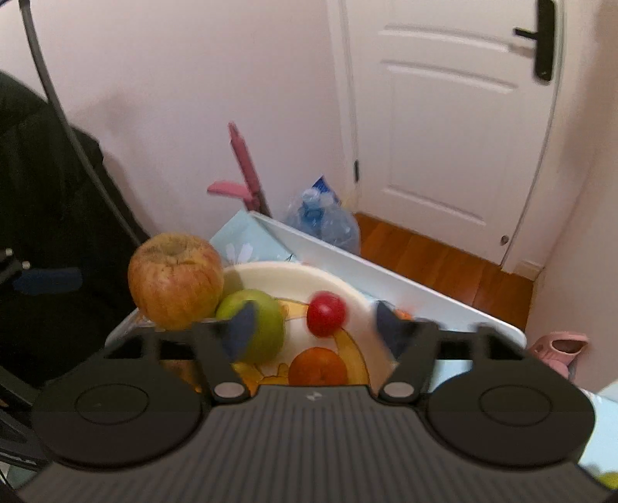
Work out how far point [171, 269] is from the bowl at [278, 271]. around 95 millimetres
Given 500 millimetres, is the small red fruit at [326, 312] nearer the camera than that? yes
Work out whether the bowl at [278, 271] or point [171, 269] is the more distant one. the bowl at [278, 271]
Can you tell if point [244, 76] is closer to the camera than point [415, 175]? yes
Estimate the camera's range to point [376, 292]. around 226 millimetres
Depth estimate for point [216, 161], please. around 764 millimetres
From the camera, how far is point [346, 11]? around 813 millimetres
